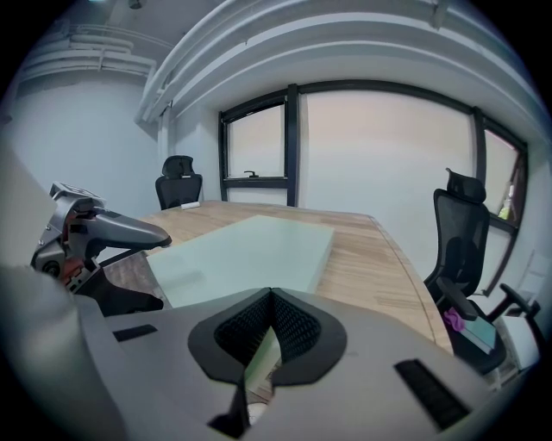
The distance between the lens and the table located at x=379, y=259 is 11 inches.
The surface at x=272, y=188 is at a depth of 49 inches.
Ranking the surface at x=179, y=181 and the surface at x=170, y=128 by depth, the farther comes out as the surface at x=170, y=128.
The distance separating the surface at x=272, y=188 and the surface at x=335, y=180 is roughly 23 inches.
Of the surface at x=335, y=180 and the surface at x=263, y=176, the lower depth value goes to the surface at x=335, y=180.
The scene depth at the surface at x=258, y=114 is 43 inches.
